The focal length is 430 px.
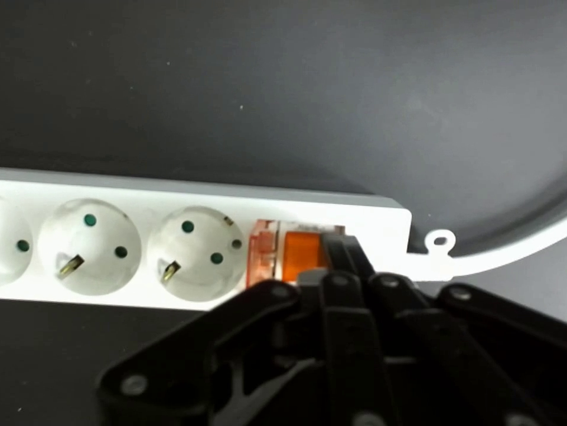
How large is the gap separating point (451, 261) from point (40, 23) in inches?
8.83

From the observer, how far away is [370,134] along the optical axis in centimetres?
21.1

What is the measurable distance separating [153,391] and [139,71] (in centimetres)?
15.8

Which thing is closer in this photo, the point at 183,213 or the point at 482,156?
the point at 183,213

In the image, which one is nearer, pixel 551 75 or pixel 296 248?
pixel 296 248

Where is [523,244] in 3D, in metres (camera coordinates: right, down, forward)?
(0.121, 0.016, 0.226)

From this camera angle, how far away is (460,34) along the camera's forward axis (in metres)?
0.205

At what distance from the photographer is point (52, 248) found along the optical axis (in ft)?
0.601

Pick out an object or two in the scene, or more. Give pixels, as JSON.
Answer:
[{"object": "raised clear red cover", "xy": [262, 251]}]

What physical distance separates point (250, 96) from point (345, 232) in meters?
0.078

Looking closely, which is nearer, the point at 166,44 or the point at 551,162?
the point at 166,44

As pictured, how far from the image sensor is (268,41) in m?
0.199

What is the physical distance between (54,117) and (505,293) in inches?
9.52

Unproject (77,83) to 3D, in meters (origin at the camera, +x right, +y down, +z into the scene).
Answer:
(-0.095, -0.060, 0.196)

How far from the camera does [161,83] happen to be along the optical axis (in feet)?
0.653

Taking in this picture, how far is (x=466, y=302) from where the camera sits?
11.9 centimetres

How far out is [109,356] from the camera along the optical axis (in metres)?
0.221

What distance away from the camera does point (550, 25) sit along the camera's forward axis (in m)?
0.207
